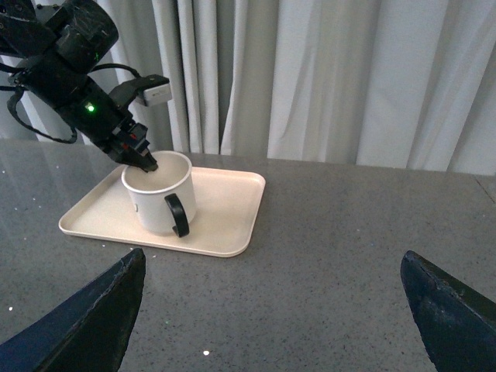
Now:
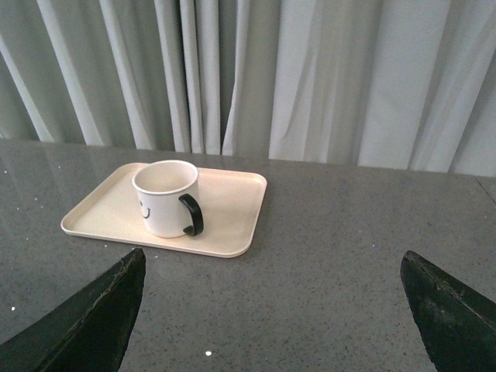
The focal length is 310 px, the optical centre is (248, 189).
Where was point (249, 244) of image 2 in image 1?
[247, 243]
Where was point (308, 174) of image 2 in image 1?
[306, 174]
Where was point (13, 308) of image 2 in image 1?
[11, 308]
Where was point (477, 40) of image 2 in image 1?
[475, 39]
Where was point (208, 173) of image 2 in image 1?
[206, 173]
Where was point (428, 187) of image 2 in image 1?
[426, 186]
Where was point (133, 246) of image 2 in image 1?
[131, 246]
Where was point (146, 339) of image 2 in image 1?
[143, 338]
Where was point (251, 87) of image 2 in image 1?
[249, 86]
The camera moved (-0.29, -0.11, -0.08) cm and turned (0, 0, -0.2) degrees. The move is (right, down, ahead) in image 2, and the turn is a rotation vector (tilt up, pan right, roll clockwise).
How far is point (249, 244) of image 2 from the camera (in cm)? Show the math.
Match in image 1: (247, 243)
Lens distortion: small
Corrected for the turn = (247, 243) rotated by (0, 0, 0.2) degrees = (247, 243)
Parallax in x = 247 - 249 = -2 px, too small to triangulate
Depth ≈ 44.4 cm
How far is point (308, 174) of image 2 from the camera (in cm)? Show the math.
Match in image 1: (306, 174)
Lens distortion: small
Corrected for the turn = (306, 174) rotated by (0, 0, 0.2) degrees = (306, 174)
Parallax in x = 306 - 308 = -2 px, too small to triangulate
Depth ≈ 64.4 cm
